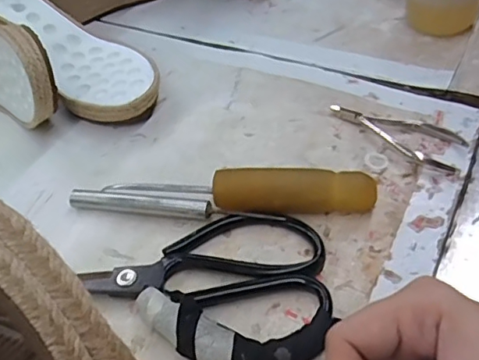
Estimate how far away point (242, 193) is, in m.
0.333
